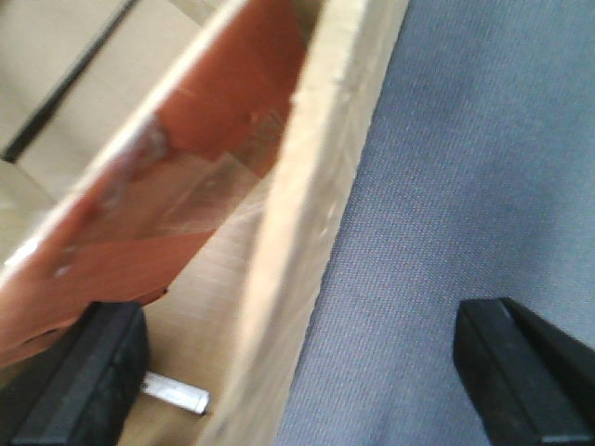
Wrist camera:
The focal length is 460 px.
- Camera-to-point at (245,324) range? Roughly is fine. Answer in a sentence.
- The range from the camera to the point at (245,324) is 8 cm.
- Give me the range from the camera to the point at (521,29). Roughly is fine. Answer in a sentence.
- Relative to the camera, the point at (521,29) sits at a depth of 27 cm.
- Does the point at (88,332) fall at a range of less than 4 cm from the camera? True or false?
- False
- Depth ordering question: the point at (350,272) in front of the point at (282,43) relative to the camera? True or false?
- False
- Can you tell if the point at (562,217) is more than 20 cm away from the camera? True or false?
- True
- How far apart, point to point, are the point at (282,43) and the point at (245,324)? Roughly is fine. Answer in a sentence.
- The point at (282,43) and the point at (245,324) sit about 9 cm from each other.
